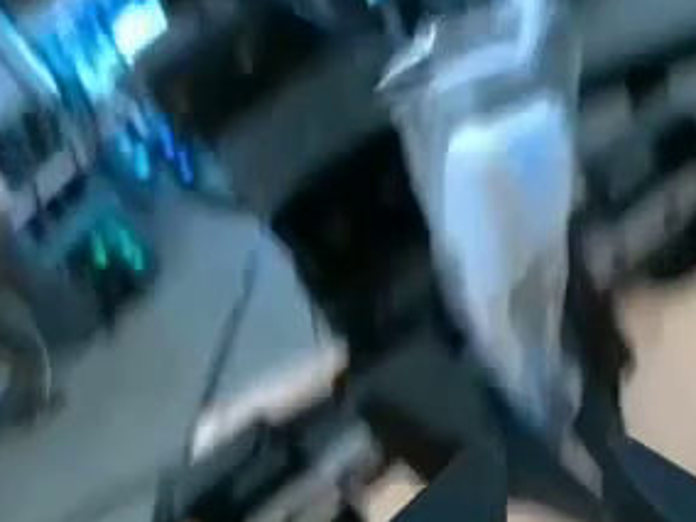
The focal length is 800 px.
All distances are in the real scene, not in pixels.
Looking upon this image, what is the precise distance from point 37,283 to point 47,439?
3.671ft

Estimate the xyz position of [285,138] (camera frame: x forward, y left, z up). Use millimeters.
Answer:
(209, 15, 31)

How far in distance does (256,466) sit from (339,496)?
2.6 cm

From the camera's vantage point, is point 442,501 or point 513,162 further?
point 513,162

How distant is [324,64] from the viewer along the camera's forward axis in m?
0.22

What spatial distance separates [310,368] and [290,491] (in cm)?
59.5

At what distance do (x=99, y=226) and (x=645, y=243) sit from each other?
489.0 cm

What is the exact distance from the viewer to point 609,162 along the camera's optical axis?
0.22 metres

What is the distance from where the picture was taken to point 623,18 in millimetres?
911

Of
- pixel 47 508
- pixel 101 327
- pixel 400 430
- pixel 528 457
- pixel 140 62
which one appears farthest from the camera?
pixel 101 327

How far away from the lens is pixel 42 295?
462.8 centimetres

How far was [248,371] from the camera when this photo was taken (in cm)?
312.6

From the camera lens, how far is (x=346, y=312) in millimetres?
224

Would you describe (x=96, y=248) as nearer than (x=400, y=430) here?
No

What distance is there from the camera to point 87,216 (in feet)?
16.07

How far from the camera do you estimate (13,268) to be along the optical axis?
14.959 ft

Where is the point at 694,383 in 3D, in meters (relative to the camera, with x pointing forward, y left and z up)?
(0.465, -0.216, -0.076)

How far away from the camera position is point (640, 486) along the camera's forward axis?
3.23 inches

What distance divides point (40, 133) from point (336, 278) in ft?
17.16

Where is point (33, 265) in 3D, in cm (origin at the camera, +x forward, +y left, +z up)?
(460.7, 167.2, -4.0)

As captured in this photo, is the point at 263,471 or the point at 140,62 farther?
the point at 140,62

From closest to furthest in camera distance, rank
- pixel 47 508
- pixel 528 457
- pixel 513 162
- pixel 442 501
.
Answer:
1. pixel 442 501
2. pixel 513 162
3. pixel 528 457
4. pixel 47 508
